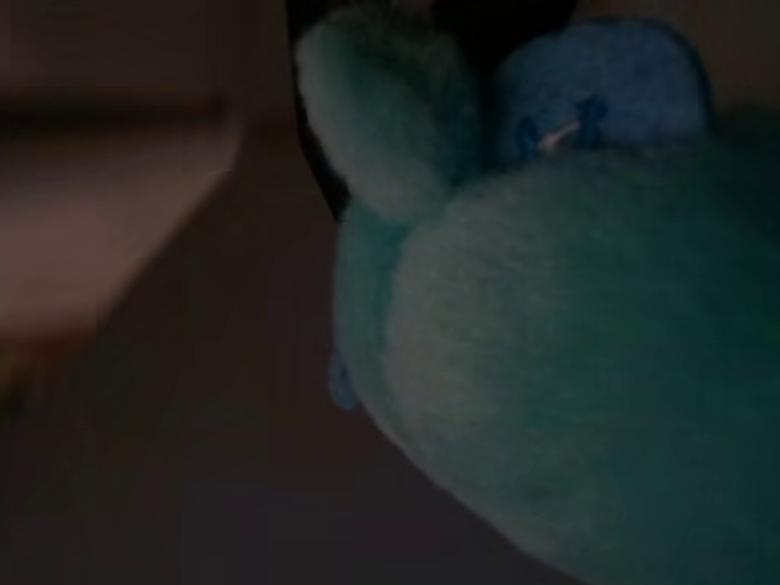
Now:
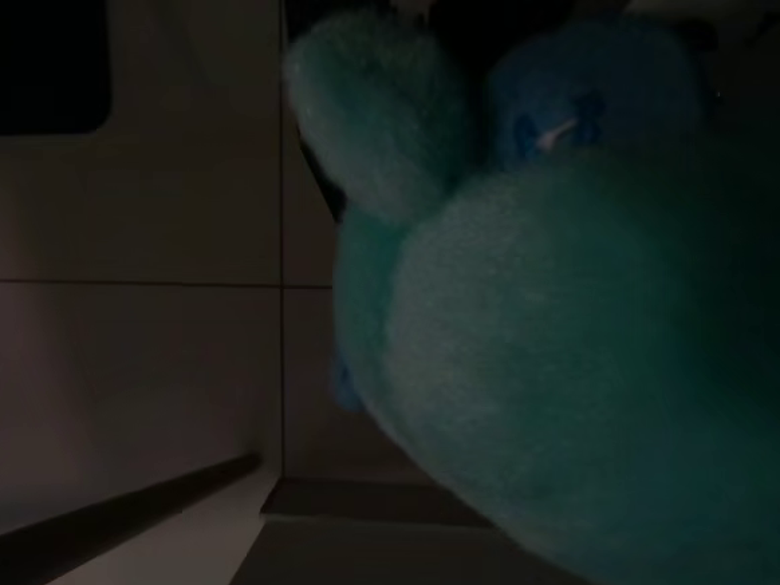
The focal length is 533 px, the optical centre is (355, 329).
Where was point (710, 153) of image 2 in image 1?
on the gripper
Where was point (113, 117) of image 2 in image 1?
out of view
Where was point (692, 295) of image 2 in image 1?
on the gripper
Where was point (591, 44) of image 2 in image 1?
on the gripper
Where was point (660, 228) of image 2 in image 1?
on the gripper
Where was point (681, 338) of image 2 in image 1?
on the gripper
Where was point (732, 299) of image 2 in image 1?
on the gripper
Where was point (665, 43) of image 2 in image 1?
on the gripper
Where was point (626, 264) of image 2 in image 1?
on the gripper
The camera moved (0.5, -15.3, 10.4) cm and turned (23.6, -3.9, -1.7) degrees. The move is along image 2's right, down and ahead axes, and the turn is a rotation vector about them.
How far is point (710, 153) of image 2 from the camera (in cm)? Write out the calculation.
Match in image 1: it moves with the camera, so can't triangulate
Estimated depth ≈ 6.0 cm
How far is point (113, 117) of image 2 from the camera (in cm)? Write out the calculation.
Match in image 1: out of view, so can't triangulate
Estimated depth ≈ 73.8 cm
